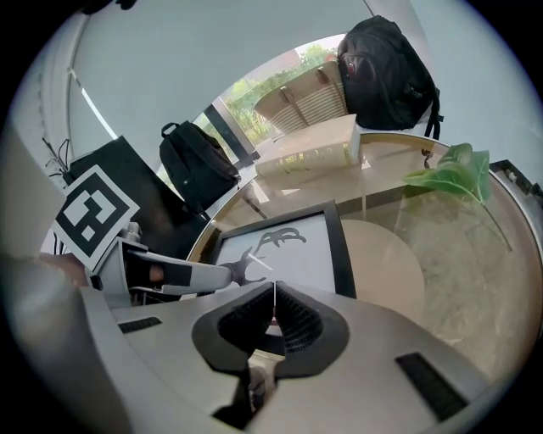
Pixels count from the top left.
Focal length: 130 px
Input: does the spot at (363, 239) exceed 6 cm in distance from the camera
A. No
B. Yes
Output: B.
